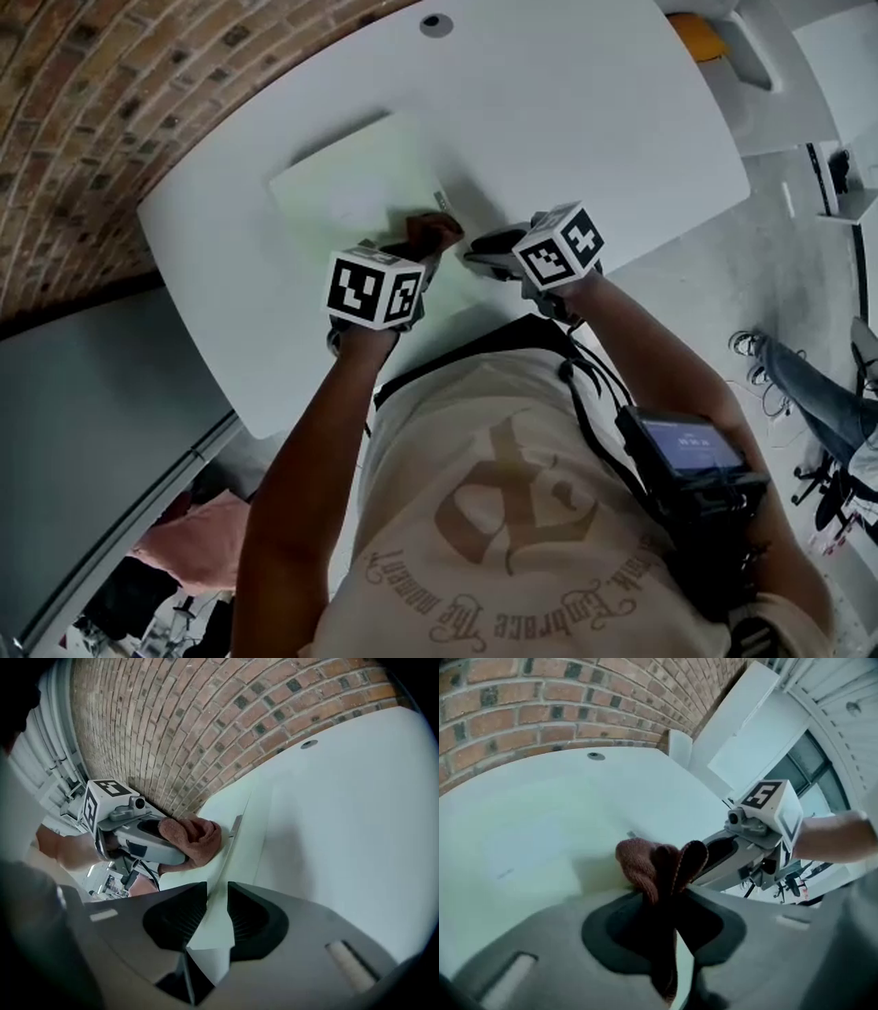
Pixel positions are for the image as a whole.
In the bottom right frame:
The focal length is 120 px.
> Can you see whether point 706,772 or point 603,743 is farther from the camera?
point 706,772
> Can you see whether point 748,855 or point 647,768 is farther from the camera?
point 647,768
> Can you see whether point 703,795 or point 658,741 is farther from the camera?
point 658,741
